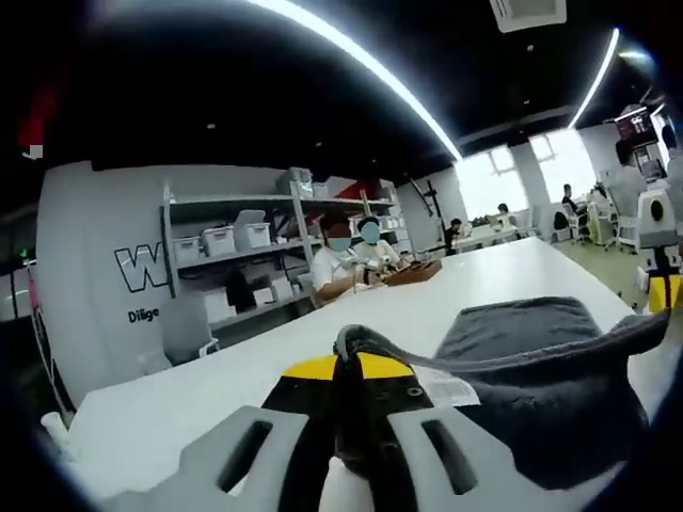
<question>how far away is the white table at [213, 395] from the camera in this shot
Answer in centimeters. Just the number.</question>
<answer>37.9</answer>
<question>I need to know which of pixel [331, 333] and pixel [294, 218] is farther from the camera.</question>
<answer>pixel [294, 218]</answer>
<question>Which one is more in the foreground, pixel [217, 381] or pixel [256, 288]?</question>
<answer>pixel [217, 381]</answer>
<question>Determine whether pixel [397, 302] is located at a distance greater than 70 cm from the camera. True or false?</question>
<answer>True.</answer>
<question>What's the camera depth reading for pixel [496, 143] in centimeters? Just the number.</question>
<answer>429.5</answer>
<question>How far away from the viewer does pixel [164, 315] sit in centimeters? Just the number.</question>
<answer>124.3</answer>
